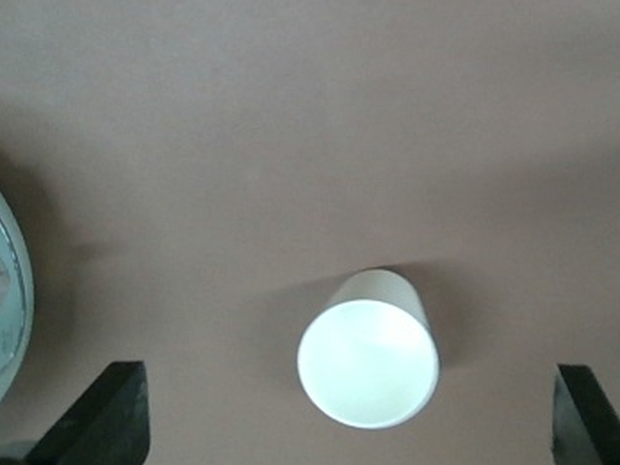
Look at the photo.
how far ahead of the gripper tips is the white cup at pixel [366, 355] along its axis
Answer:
I'd say 0.215 meters.
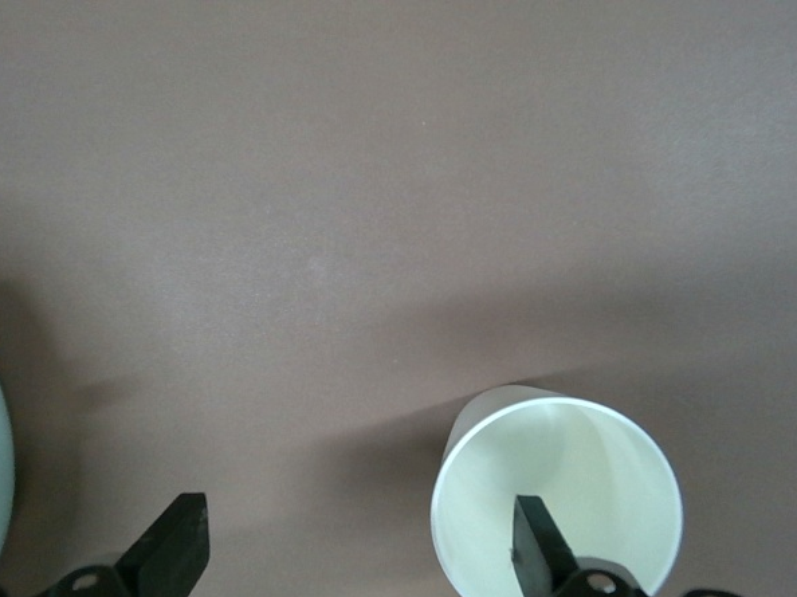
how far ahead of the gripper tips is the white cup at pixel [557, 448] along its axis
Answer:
I'd say 0.072 meters.
